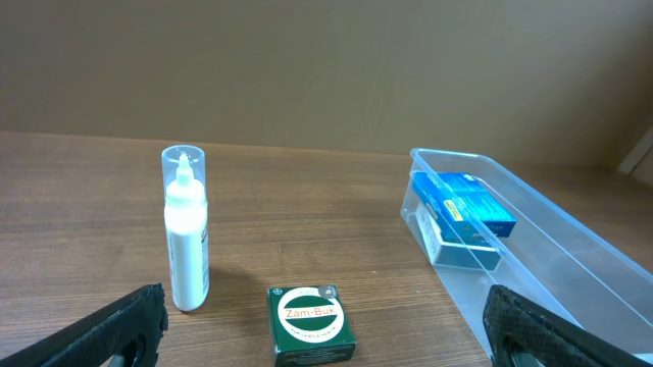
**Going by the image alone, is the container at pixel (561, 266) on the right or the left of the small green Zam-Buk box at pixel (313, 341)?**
Right

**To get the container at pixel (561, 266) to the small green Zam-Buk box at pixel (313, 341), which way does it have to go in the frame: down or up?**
Down

